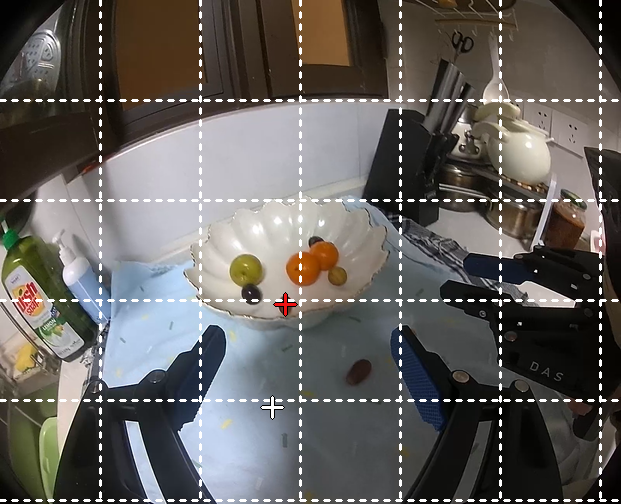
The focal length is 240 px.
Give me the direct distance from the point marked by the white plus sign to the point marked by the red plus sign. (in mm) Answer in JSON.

{"answer_mm": 130}

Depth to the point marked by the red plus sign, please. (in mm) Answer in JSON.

{"answer_mm": 297}

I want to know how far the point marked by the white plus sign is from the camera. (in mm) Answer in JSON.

{"answer_mm": 207}

